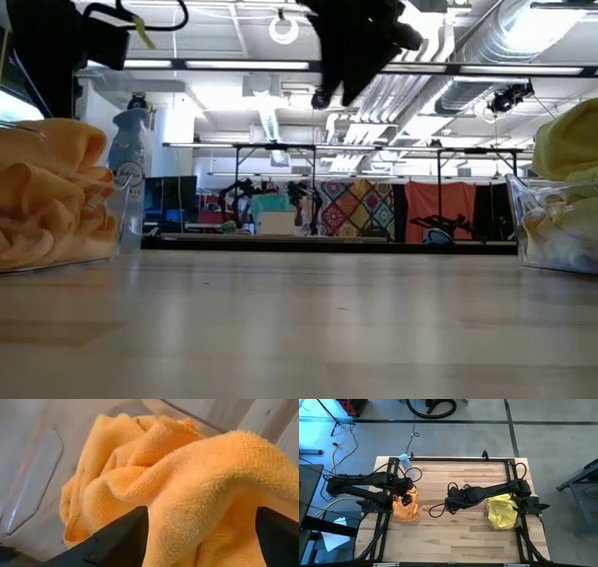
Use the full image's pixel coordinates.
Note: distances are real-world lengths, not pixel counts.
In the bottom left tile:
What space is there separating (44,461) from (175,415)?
0.458 feet

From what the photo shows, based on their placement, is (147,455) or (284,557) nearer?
(284,557)

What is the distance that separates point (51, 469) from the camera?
254 millimetres

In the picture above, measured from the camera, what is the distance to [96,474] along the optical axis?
0.190m

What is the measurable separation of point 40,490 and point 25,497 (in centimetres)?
1.7

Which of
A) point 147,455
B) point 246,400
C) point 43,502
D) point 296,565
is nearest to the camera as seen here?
point 296,565

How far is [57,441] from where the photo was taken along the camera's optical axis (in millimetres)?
249

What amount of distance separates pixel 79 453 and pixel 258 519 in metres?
0.198

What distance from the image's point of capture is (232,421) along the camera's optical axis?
0.233 m

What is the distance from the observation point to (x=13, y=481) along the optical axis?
25.8 cm

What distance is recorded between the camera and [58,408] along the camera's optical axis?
0.803ft

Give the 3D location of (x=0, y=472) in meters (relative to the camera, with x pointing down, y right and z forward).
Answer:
(-0.011, -0.147, 0.258)

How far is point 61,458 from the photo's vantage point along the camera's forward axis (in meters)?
0.252

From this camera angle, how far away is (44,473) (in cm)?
25.5

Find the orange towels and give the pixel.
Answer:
(189, 483)

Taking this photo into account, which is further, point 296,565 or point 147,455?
point 147,455

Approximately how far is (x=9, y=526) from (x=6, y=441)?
0.285ft

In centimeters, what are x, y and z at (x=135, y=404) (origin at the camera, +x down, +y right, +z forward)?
(-7.8, -1.4, 23.8)
